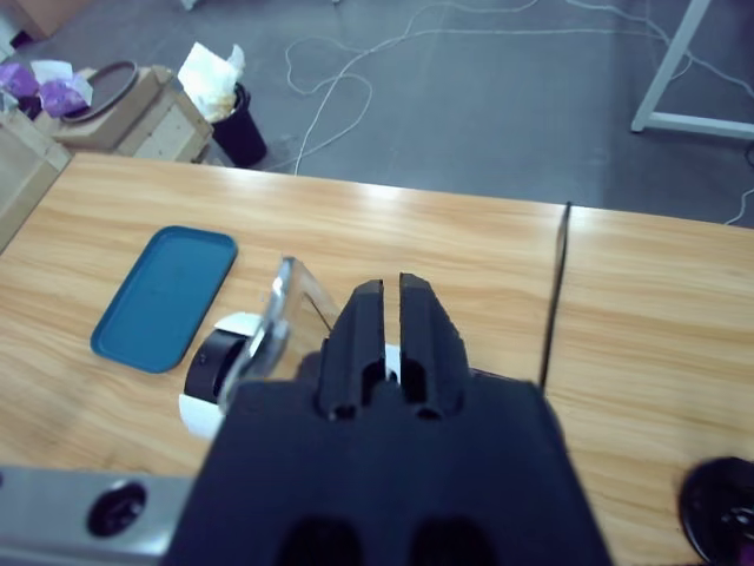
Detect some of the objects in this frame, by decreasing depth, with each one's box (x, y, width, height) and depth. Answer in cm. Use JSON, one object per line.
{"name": "black trash bin", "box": [213, 83, 54, 84], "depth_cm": 160.1}
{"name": "white plastic bag", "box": [178, 42, 67, 81], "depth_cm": 147.9}
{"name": "cardboard box", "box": [114, 86, 99, 76], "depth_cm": 118.3}
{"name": "black round object", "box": [61, 61, 78, 63], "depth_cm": 99.8}
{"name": "black ring", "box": [61, 60, 78, 64], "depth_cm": 97.5}
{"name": "cardboard box", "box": [34, 67, 138, 84], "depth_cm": 97.1}
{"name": "purple package", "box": [39, 79, 49, 39], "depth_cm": 96.2}
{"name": "cardboard box", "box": [0, 111, 71, 140], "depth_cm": 81.6}
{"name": "blue plastic tray", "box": [91, 226, 146, 147], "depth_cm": 54.3}
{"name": "black round object", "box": [679, 458, 75, 107], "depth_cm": 32.7}

